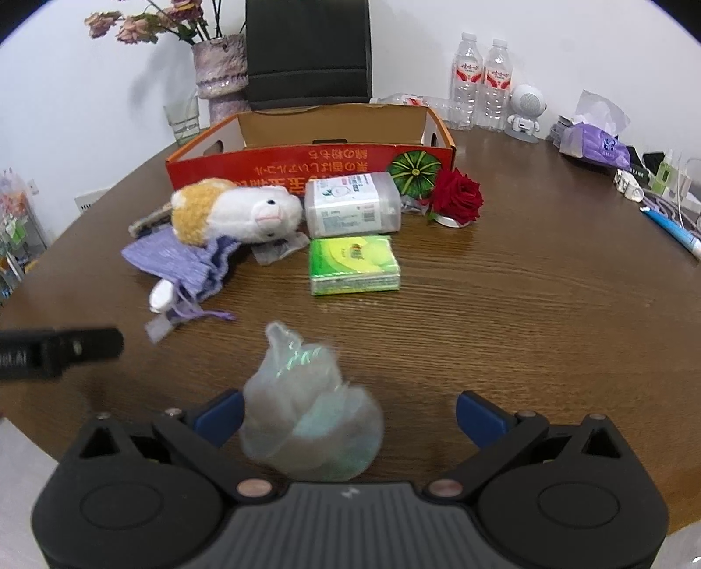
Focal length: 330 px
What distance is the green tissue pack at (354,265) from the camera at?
Estimated at 24.4 cm.
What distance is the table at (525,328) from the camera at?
Estimated at 22.6 cm.
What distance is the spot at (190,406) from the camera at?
Estimated at 18.9 cm.
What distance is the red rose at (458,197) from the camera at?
Estimated at 28.8 cm.
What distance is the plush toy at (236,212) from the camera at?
Estimated at 25.2 cm.
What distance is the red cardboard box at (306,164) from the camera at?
Estimated at 31.5 cm.
